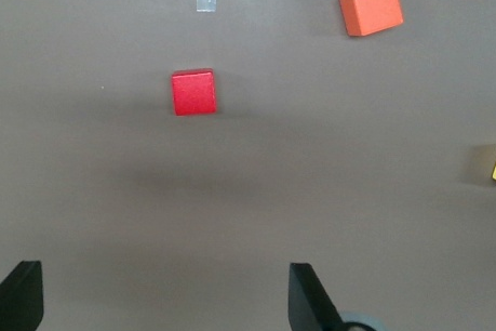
Input: Please work out how wide the red block seen at (x=193, y=84) is.
A: 0.012 metres B: 0.049 metres C: 0.024 metres
Output: B
